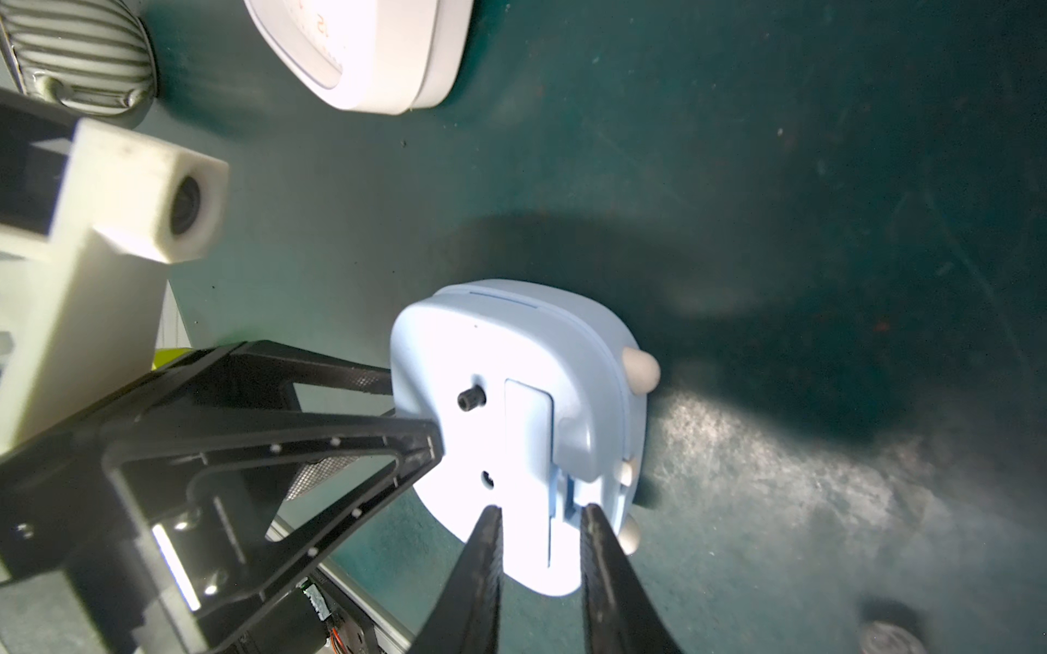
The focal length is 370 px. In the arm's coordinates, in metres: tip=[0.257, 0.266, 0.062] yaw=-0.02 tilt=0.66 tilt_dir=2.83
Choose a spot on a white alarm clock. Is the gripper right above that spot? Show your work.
White alarm clock: pixel (372, 53)
Spot straight below the gripper: (574, 483)
Error right in the image ≈ -0.067 m
Error up in the image ≈ 0.116 m
Image right, in the arm's axes = (cos(yaw), sin(yaw)) = (cos(-0.02), sin(-0.02)) = (1.000, -0.020)
Image up, in the arm's axes = (-sin(yaw), cos(yaw)) = (0.020, 1.000)
Move = error right * image right + error up * image up = -0.067 * (1.000, -0.020) + 0.116 * (0.020, 1.000) = (-0.065, 0.117) m
Goal = tip + move = (0.257, 0.266) + (-0.065, 0.117) = (0.192, 0.383) m
Distance to move = sqrt((-0.065)^2 + 0.117^2) = 0.134 m
Lined up (within 0.02 m)? 0.134 >= 0.02, so no
